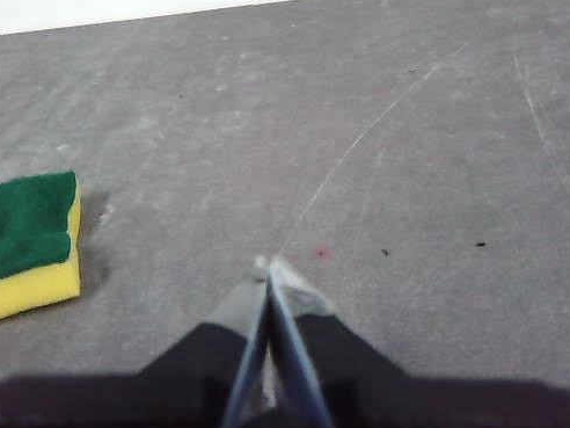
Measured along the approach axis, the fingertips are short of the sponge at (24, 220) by 17.1 centimeters.
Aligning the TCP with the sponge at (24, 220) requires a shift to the left.
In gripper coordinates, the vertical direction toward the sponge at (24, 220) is down.
